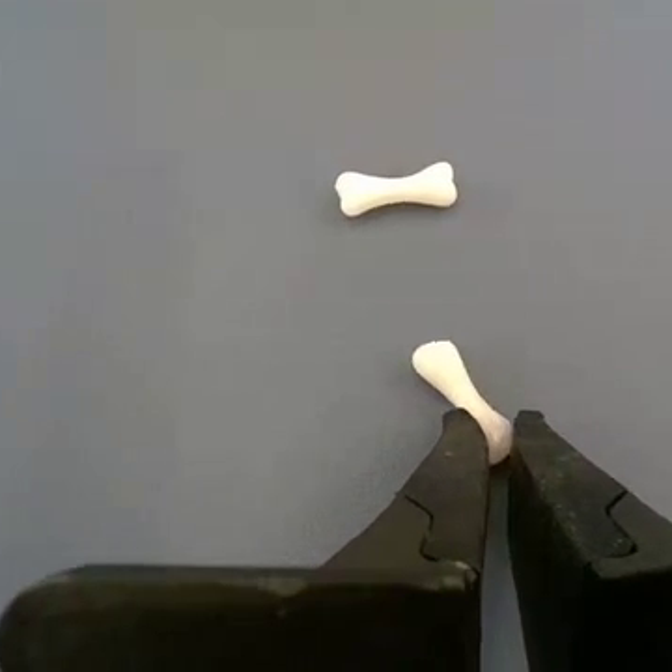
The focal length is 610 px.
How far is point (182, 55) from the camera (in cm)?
13.0
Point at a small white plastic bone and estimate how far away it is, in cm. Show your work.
Pixel: (370, 193)
Endpoints: (339, 195), (454, 183)
Apparent size = sqrt((454 - 339)^2 + (195 - 183)^2) = 116 px
Real size: about 2.2 cm
Distance from the camera = focal length * real size / apparent size = 610 * 2.2 / 116 = 11.6 cm
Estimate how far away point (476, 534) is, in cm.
6.5
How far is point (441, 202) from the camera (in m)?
0.118
